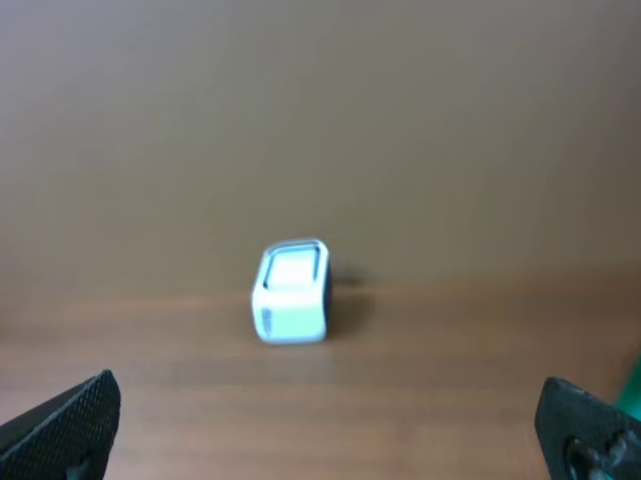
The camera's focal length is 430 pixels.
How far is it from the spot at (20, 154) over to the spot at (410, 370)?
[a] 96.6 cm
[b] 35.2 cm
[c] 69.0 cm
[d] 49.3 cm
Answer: [c] 69.0 cm
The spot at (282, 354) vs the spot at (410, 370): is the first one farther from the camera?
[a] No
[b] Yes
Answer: [b] Yes
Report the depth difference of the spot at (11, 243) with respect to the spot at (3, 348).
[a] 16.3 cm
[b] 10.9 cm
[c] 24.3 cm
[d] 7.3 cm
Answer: [b] 10.9 cm
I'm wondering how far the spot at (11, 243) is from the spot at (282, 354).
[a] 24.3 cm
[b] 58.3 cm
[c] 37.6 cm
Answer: [b] 58.3 cm
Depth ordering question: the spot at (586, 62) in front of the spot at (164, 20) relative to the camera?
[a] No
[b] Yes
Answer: [b] Yes
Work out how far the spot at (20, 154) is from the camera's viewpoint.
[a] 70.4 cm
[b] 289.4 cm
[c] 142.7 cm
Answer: [a] 70.4 cm
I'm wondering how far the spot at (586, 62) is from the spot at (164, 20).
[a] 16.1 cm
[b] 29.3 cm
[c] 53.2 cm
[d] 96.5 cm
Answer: [c] 53.2 cm
